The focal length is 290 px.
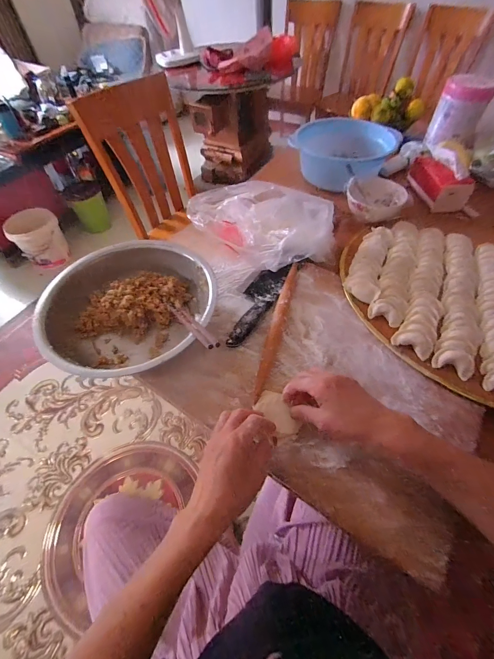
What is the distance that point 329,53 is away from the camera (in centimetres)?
196.4

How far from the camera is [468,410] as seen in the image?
1.372 ft

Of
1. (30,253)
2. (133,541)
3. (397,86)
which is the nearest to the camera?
(133,541)

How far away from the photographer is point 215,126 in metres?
1.933

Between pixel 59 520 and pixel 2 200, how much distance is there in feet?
5.265

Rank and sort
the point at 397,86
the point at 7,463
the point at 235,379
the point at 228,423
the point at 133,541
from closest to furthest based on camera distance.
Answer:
the point at 228,423, the point at 235,379, the point at 133,541, the point at 397,86, the point at 7,463

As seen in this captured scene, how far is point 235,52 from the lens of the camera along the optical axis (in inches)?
65.41

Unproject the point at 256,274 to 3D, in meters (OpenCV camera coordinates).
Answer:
(0.019, -0.111, 0.589)

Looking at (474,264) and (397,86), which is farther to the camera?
(397,86)

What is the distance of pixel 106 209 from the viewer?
74.09 inches

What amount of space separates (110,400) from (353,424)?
45.09 inches

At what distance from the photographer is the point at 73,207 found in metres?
1.778

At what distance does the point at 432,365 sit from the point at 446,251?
0.318m

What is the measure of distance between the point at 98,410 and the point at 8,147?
1471 mm

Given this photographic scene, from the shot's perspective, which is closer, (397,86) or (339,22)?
(397,86)

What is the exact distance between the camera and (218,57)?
5.543 ft

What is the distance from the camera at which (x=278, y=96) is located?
86.98 inches

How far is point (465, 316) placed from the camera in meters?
0.495

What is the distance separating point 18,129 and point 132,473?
1886mm

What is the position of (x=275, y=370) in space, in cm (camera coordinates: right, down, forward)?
(4.6, 6.7, 47.4)

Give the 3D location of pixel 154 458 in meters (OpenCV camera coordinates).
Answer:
(-0.343, 0.479, 1.085)

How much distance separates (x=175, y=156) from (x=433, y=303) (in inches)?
46.74

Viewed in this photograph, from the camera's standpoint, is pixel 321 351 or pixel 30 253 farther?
pixel 30 253
